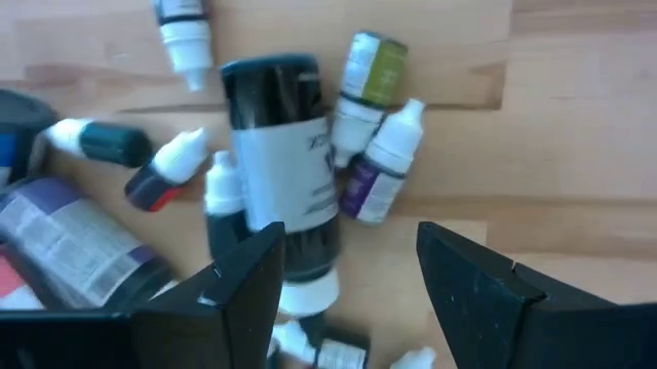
point 620,181 z distance from camera: 12 centimeters
depth reading for the white label at 279,169: 11 centimeters
foreground pick, point 511,25 vs point 407,218: point 511,25
distance to point 364,175 minus distance to point 93,334: 9 centimeters
point 292,218 vs point 34,75 nearer: point 292,218
estimated 3D distance, point 93,334 to the white label at 279,169: 8 centimeters
measured distance point 292,218 to point 34,75: 16 centimeters
direct distance point 407,218–point 364,175: 3 centimeters
